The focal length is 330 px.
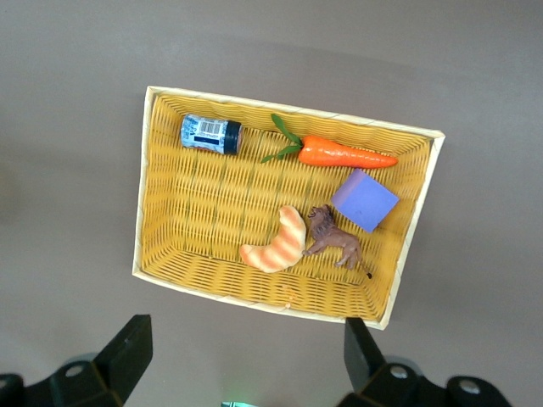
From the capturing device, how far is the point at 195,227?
0.533 meters

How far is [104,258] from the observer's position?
0.559 m

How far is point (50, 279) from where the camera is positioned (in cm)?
57.6

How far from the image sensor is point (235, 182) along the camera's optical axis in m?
0.511

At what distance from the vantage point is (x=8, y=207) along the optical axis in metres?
0.549

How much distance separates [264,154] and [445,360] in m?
0.466

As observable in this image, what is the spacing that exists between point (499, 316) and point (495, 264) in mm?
94

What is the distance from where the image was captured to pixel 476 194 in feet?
1.616

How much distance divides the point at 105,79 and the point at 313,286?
450 millimetres

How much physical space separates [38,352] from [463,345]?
2.520 feet

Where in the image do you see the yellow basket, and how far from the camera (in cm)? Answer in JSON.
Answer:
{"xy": [142, 196], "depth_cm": 46.8}

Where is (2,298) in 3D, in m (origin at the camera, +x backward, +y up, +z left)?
(-0.591, -0.171, 0.493)

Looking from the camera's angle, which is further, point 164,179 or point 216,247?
point 216,247

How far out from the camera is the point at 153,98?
434 mm

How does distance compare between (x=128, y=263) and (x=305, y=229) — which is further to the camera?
(x=128, y=263)

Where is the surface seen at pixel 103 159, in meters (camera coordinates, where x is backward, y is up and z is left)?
(-0.519, 0.072, 0.271)

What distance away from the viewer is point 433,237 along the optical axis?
0.512 meters

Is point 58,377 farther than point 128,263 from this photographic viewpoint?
No
